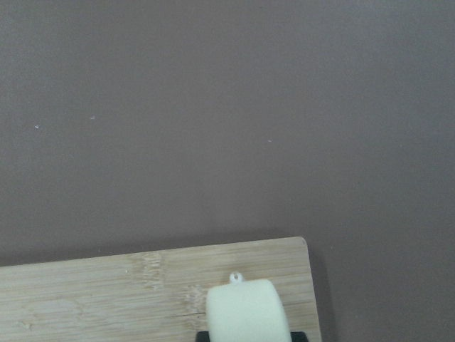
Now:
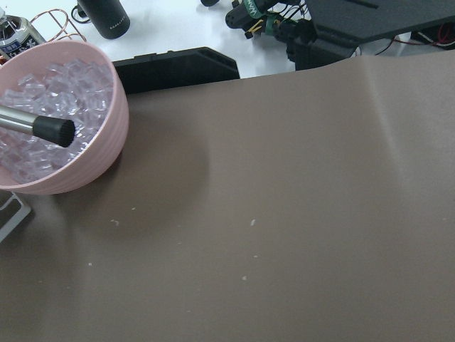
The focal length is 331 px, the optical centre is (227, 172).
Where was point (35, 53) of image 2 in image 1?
out of view
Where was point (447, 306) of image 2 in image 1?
out of view
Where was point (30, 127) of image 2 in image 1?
out of view
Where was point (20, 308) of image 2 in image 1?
out of view
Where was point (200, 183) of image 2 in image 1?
out of view
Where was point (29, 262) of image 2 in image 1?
out of view
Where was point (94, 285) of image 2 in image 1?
out of view
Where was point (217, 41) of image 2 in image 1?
out of view
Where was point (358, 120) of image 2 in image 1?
out of view
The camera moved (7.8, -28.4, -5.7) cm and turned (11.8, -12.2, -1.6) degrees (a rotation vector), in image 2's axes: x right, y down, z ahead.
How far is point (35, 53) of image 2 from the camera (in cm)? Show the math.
Same point in image 1: out of view, so can't triangulate
Depth by eye ≈ 41.9 cm
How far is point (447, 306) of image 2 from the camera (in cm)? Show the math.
Same point in image 1: out of view, so can't triangulate
Depth by eye ≈ 29.9 cm
